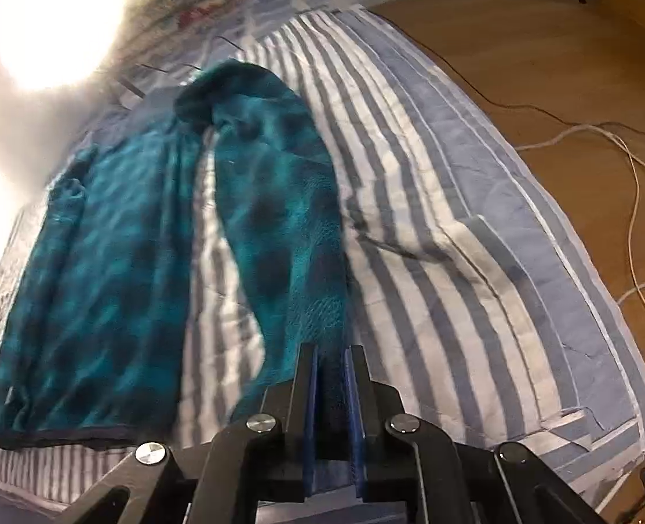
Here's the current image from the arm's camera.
more remote of the spot at pixel <156, 412> and the spot at pixel <440, 94>	The spot at pixel <440, 94>.
the spot at pixel <300, 472> vs the spot at pixel <518, 407> closest	The spot at pixel <300, 472>.
the spot at pixel <569, 167> camera distance	23 inches.
the spot at pixel <330, 14> z-depth	23 inches.
depth of the spot at pixel <589, 395>	6 inches.
straight-line distance the spot at pixel <330, 14> to the spot at pixel <589, 395>	28 inches.
